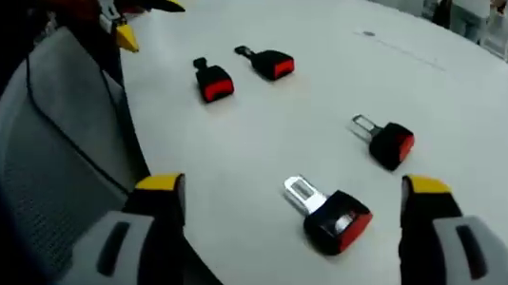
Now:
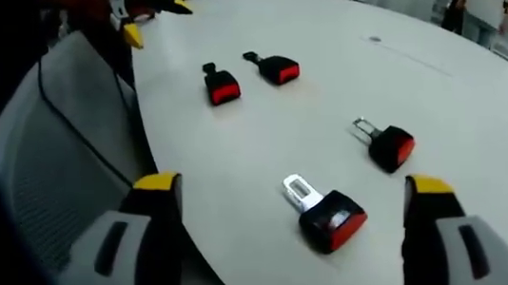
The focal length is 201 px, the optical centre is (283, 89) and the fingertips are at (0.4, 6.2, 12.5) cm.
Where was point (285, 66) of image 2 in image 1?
[280, 61]
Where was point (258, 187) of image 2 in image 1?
[258, 188]
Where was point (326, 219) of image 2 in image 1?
[333, 221]
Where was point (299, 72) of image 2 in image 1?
[293, 67]
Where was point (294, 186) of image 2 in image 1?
[296, 188]
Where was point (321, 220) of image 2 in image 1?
[327, 223]
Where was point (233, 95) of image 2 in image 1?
[226, 91]
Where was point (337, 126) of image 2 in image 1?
[335, 123]
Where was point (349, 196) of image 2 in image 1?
[354, 196]
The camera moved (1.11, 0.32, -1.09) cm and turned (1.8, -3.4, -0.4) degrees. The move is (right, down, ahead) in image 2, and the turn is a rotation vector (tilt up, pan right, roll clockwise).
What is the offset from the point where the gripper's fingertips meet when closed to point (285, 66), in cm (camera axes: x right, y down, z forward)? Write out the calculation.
Match in image 1: (280, 61)
Lens distortion: small
Corrected for the turn = (280, 61) rotated by (-1.8, 3.4, 0.4) degrees = (292, 67)
Shift in x = 292 - 285 = 7 px, too small to triangulate
Depth ≈ 34.6 cm
Right of the camera = (x - centre x) * depth / focal length = (285 - 283) * 34.6 / 201 = 0.3 cm
Down from the camera = (y - centre y) * depth / focal length = (66 - 89) * 34.6 / 201 = -4.0 cm
From the fingertips = (right, down, depth) - fingertips = (0.3, -4.0, 34.6) - (0.4, 6.2, 12.5) = (-0.1, -10.2, 22.1) cm
Is that point where the fingertips would close? no
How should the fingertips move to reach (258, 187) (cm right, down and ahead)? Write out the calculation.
Match in image 1: (258, 188)
Lens distortion: small
Corrected for the turn = (258, 188) rotated by (-1.8, 3.4, 0.4) degrees = (269, 195)
Shift in x = 269 - 258 = 11 px
Pixels from centre = 269 - 283 = -14 px
Depth = (focal length * move right - pixels from centre * move ahead) / shift = (201 * 1.11 - (-14) * (-1.09)) / 11 = (223.11 - 15.26) / 11 = 207.85 / 11 = 18.9 cm
Right of the camera ≈ -2.6 cm
Down from the camera ≈ 10.1 cm
From the fingertips = (right, down, depth) - fingertips = (-2.6, 10.1, 18.9) - (0.4, 6.2, 12.5) = (-3.0, 3.9, 6.4) cm
Is that point where the fingertips would close? no
